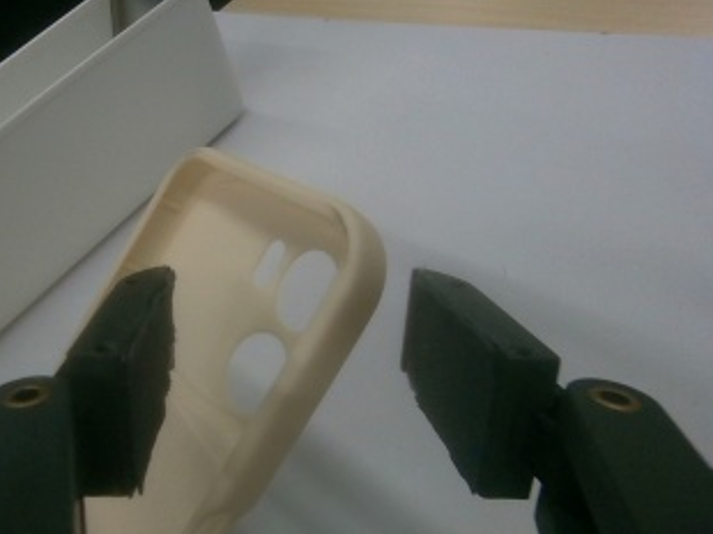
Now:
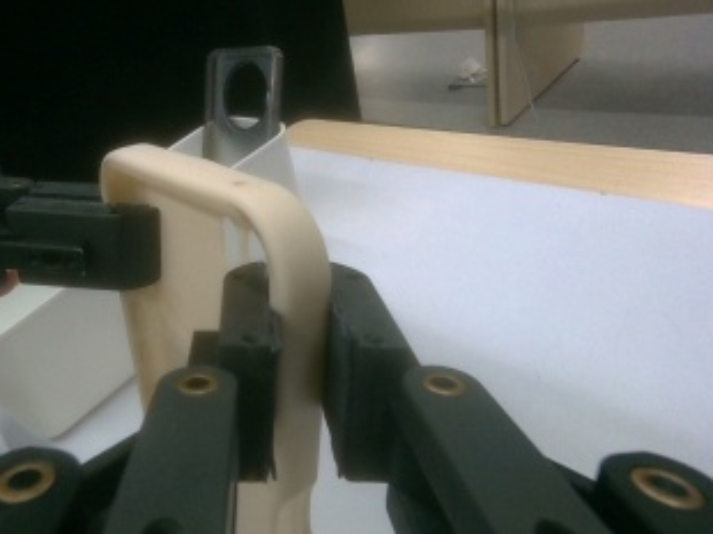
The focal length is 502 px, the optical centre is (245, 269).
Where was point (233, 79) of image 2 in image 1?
out of view
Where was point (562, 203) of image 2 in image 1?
[551, 51]
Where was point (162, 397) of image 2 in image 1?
on the gripper
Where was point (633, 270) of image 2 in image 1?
[635, 127]
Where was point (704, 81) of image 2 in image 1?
out of view
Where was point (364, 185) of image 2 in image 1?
[316, 50]
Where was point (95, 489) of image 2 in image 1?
on the gripper
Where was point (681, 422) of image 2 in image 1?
[680, 317]
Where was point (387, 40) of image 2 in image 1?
out of view
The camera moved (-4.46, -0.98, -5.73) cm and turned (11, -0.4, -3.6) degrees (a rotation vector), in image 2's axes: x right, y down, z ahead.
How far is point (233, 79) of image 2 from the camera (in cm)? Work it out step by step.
In image 1: out of view, so can't triangulate
Depth ≈ 41.2 cm
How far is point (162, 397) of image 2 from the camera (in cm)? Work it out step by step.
In image 1: it moves with the camera, so can't triangulate
Depth ≈ 6.5 cm
